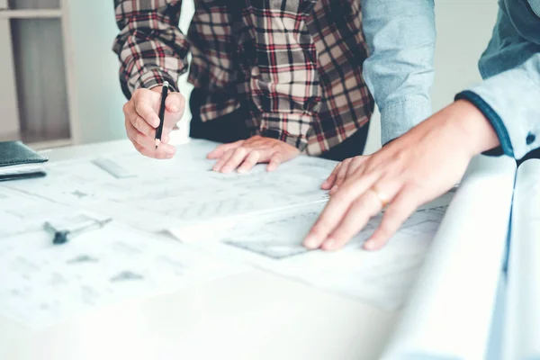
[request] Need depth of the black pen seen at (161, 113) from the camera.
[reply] 1.41 m
